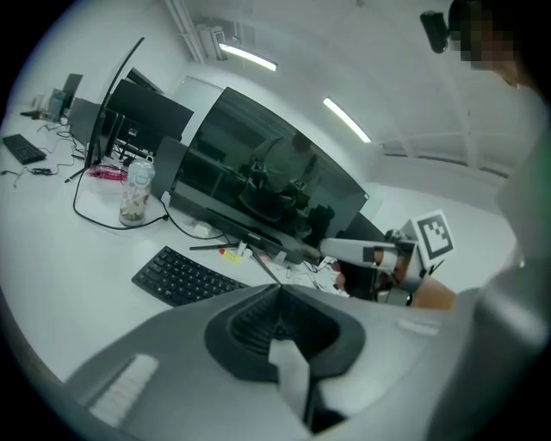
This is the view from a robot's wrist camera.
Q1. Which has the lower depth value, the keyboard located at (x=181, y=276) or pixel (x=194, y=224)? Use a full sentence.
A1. Checking the keyboard located at (x=181, y=276) against pixel (x=194, y=224), the one with less depth is the keyboard located at (x=181, y=276).

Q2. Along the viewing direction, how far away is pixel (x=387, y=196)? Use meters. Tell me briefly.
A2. Pixel (x=387, y=196) sits 2.389 meters from the camera.

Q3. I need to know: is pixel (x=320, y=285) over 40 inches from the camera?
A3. no

